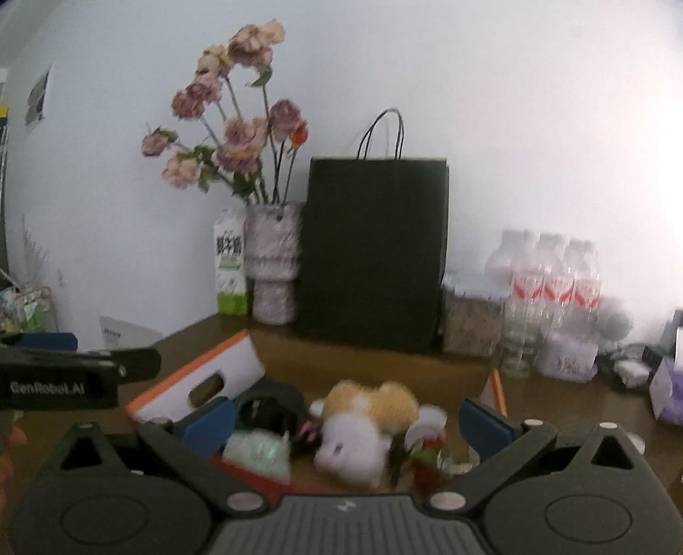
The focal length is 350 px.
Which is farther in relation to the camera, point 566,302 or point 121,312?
point 121,312

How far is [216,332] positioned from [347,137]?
47.6cm

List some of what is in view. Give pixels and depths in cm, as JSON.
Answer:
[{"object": "box", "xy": [199, 378], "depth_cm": 35.7}]

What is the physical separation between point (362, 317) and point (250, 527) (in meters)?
0.576

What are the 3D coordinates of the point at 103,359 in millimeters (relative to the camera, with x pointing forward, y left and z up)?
(141, 122, -38)

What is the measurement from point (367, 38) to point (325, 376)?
675 millimetres

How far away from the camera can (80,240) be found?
111.5cm

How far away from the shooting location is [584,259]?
52.8 cm

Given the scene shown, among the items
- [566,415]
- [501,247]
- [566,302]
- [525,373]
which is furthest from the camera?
[501,247]

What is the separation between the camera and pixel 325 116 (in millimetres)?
684

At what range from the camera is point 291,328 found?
0.679 meters

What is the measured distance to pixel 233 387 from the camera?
15.98 inches

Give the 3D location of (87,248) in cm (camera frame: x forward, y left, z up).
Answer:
(110.0, 100.4, 14.9)

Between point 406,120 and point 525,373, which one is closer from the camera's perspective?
point 525,373

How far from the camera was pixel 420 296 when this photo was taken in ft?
1.862

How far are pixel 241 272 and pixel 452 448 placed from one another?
55.6 cm

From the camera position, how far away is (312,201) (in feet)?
2.029

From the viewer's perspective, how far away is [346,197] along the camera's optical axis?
23.47 inches
